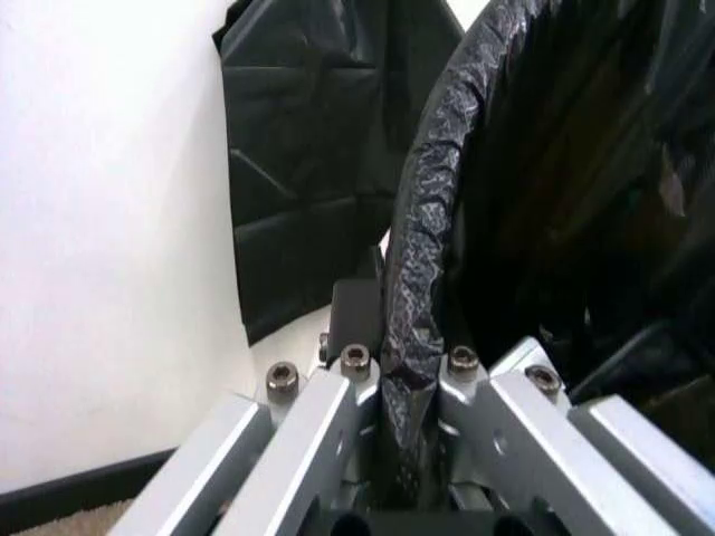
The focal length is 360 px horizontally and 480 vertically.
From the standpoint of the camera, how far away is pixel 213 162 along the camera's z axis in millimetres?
408

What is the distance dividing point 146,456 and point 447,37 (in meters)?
0.569

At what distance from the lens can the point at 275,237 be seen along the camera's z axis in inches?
16.77

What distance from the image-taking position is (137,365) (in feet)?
1.498

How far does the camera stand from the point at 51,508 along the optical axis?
1.550ft

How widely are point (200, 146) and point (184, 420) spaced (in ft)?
0.953

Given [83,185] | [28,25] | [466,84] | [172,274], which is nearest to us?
[466,84]

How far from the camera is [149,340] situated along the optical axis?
451 mm

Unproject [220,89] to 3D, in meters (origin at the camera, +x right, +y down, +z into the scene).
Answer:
(-0.143, -0.146, 0.385)

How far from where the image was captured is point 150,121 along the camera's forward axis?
37.3cm

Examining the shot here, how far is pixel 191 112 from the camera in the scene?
384mm

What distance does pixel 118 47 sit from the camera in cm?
34.4

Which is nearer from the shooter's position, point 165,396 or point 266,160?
point 266,160

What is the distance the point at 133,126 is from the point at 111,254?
0.368 feet

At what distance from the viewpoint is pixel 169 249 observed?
0.423 meters

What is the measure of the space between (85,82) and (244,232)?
18.1cm

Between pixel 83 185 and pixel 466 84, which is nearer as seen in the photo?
pixel 466 84

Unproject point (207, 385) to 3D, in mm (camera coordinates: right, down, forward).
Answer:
(-204, 119, 501)

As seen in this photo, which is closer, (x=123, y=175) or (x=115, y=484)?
(x=123, y=175)

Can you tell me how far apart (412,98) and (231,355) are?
0.348 m

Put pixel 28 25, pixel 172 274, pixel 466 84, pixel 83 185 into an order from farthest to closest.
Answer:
pixel 172 274
pixel 83 185
pixel 28 25
pixel 466 84

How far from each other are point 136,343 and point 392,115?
0.380 m

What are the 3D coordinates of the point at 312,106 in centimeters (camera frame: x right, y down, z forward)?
(-4.6, -13.6, 39.6)
